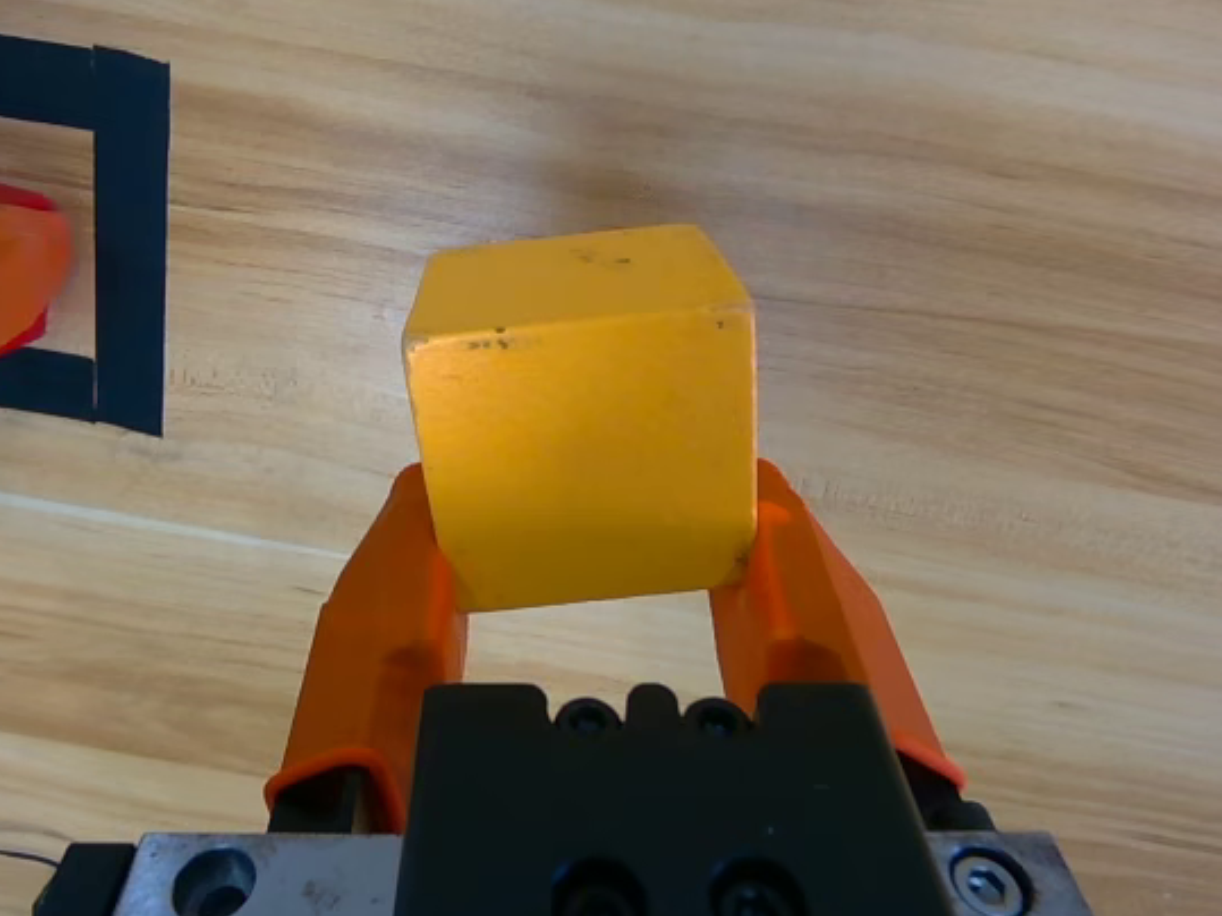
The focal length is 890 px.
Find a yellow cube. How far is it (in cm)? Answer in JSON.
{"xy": [579, 366], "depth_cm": 11.1}
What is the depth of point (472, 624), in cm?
27.4
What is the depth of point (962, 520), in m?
0.25
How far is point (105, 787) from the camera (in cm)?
30.7
